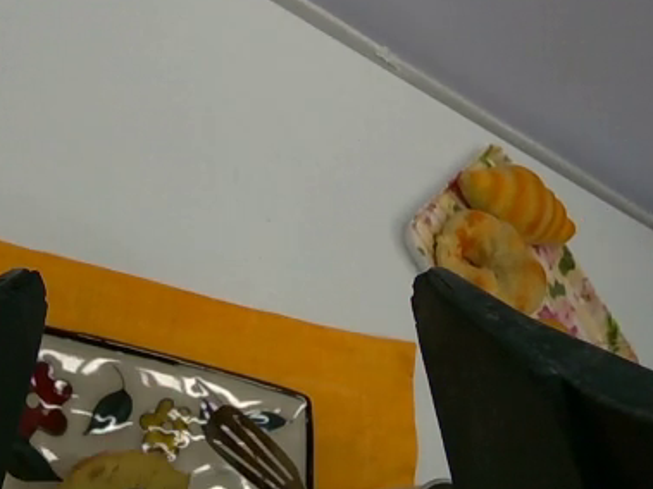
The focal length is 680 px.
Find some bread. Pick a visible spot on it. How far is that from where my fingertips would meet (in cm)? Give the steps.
Where the fingertips would meet: at (228, 277), depth ≈ 14.9 cm
Bread: at (478, 247), depth ≈ 60.7 cm
Forward = object depth − fingertip depth = 60.7 − 14.9 = 45.8 cm
Right of the fingertips ≈ 20.7 cm
Down from the fingertips ≈ 2.2 cm
Distance = √(forward² + right² + down²) = √(45.8² + 20.7² + 2.2²) = 50.3 cm
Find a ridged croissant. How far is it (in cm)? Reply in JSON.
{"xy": [509, 193], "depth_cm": 63.7}
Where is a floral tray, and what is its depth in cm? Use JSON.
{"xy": [572, 305], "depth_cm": 70.8}
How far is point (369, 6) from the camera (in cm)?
65.7
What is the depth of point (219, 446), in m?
0.40
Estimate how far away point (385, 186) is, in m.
0.61
